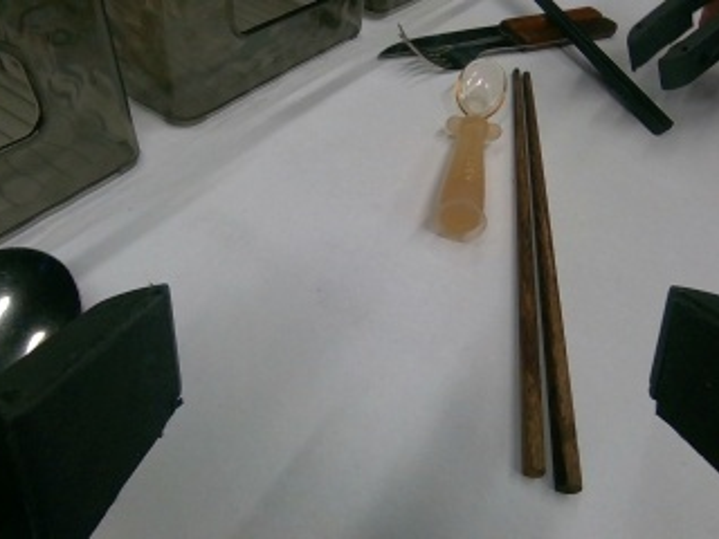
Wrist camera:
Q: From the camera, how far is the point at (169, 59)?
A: 199 mm
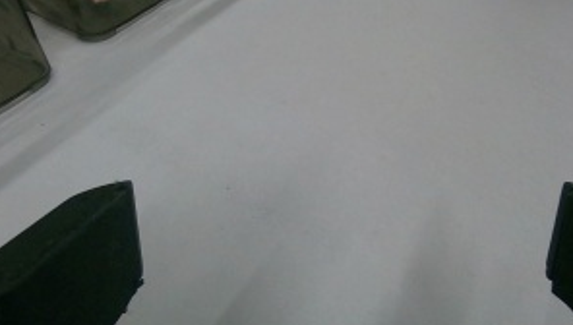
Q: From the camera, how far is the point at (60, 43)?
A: 203 mm
